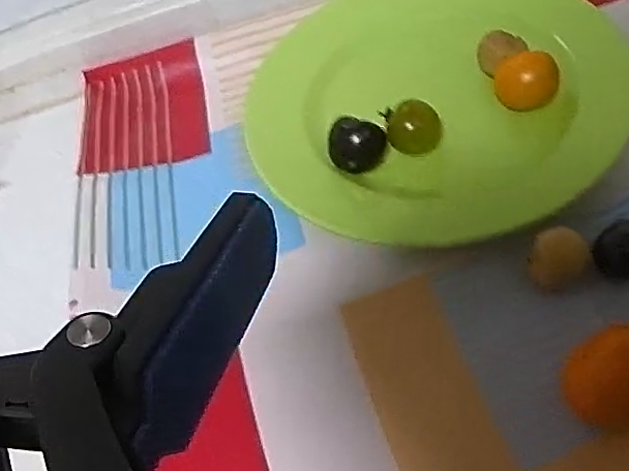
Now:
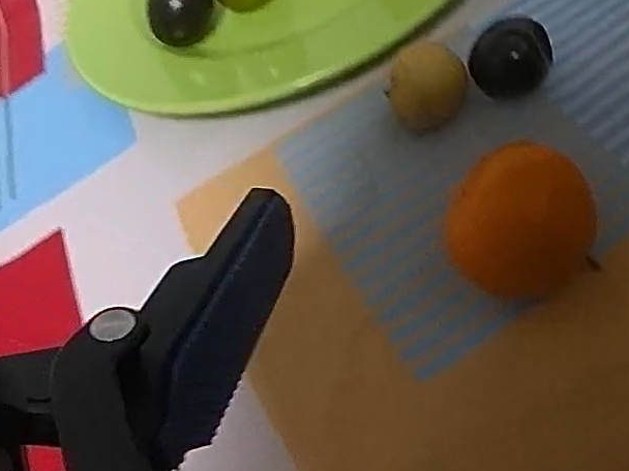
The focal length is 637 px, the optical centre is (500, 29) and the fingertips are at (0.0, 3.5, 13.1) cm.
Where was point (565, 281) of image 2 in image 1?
out of view
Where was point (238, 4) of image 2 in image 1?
[405, 148]
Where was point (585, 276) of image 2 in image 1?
out of view
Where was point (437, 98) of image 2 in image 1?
[568, 274]
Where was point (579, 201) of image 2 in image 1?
out of view
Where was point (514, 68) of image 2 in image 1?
[626, 260]
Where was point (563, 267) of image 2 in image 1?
out of view
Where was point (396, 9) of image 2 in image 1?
[539, 191]
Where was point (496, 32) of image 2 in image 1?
[617, 231]
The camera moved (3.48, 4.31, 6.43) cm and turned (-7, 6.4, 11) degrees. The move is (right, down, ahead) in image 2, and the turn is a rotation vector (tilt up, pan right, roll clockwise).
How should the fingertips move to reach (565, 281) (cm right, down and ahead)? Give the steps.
In image 1: out of view, so can't triangulate
Depth by eye ≈ 14.8 cm
Right of the camera ≈ 1.6 cm
Down from the camera ≈ 6.2 cm
Offset = (right, down, depth) − fingertips = (1.6, 6.2, 14.8) − (0.0, 3.5, 13.1) = (1.6, 2.7, 1.7) cm
Between the fingers? no
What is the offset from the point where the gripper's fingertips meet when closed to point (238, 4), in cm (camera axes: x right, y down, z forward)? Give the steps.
In image 1: (405, 148)
Lens distortion: too large to triangulate
Depth by eye ≈ 24.3 cm
Right of the camera ≈ -10.6 cm
Down from the camera ≈ -1.0 cm
Offset = (right, down, depth) − fingertips = (-10.6, -1.0, 24.3) − (0.0, 3.5, 13.1) = (-10.6, -4.5, 11.2) cm
Between the fingers? no
